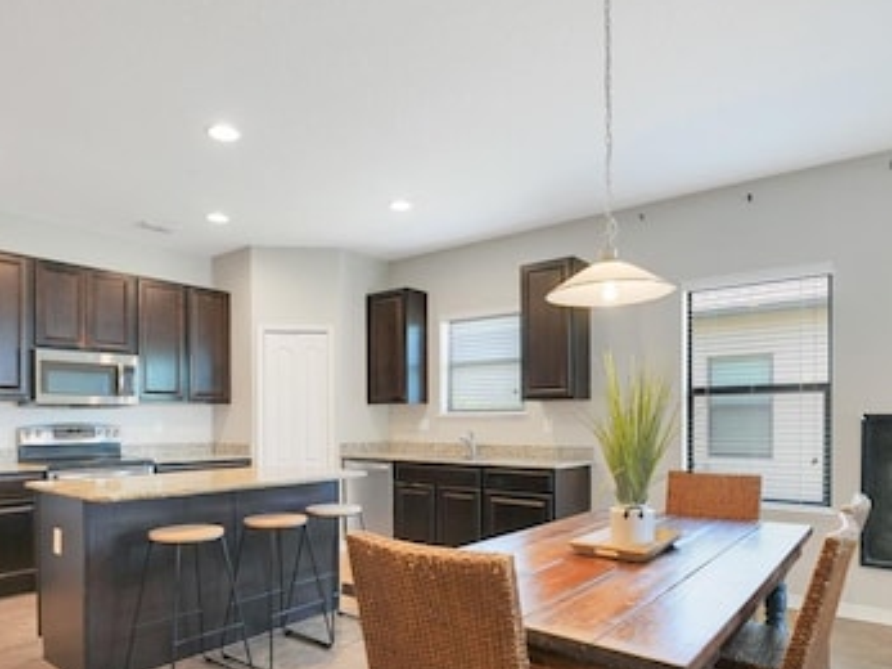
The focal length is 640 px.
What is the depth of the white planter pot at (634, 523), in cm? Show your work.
Endpoints: (609, 525), (658, 525)
Actual size ≈ 17.0 cm
Apparent size = 658 - 609 = 49 px
Depth = focal length * actual size / apparent size = 640 * 17.0 / 49 = 222.0 cm
